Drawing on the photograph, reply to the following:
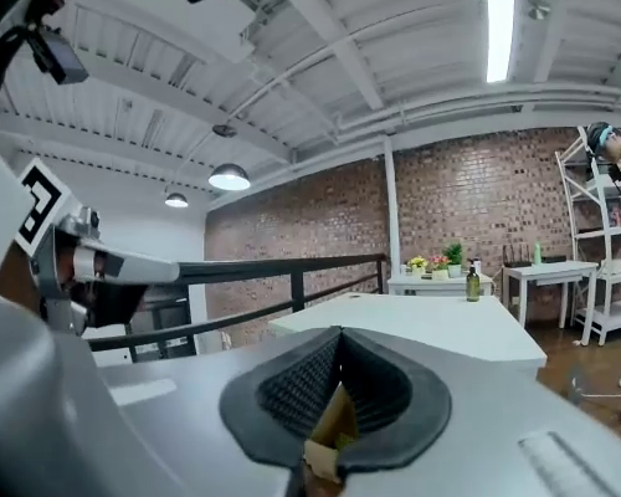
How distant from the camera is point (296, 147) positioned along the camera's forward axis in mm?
3001

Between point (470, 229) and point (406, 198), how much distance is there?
0.771 meters

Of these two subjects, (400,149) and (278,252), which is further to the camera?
(278,252)

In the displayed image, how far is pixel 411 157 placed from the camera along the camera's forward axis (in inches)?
72.66

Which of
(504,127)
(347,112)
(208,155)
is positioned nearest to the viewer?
(504,127)

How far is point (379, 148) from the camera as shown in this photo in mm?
2087

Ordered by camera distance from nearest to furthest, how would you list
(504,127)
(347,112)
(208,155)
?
(504,127)
(347,112)
(208,155)

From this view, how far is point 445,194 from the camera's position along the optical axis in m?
1.617

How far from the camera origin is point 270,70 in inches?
55.72

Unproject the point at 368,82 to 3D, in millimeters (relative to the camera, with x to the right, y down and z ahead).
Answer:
(516, -1669, 1434)

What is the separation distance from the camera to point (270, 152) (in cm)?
275.1

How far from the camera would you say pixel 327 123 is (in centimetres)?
210.2

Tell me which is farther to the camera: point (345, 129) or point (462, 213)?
point (345, 129)

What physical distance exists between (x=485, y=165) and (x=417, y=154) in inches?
30.08

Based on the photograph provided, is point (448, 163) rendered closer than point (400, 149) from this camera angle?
Yes

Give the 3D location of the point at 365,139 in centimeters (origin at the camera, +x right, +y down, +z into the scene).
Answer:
(68.6, -142.8, 215.7)

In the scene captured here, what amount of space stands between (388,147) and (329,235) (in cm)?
137.9

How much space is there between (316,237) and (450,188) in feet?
6.058

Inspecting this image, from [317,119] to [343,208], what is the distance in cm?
122.2

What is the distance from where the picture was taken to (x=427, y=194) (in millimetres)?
1741

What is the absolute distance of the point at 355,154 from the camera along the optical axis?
2300 millimetres

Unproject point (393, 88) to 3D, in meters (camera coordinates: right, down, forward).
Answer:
(0.848, -1.781, 1.547)

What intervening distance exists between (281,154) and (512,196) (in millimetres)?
3171
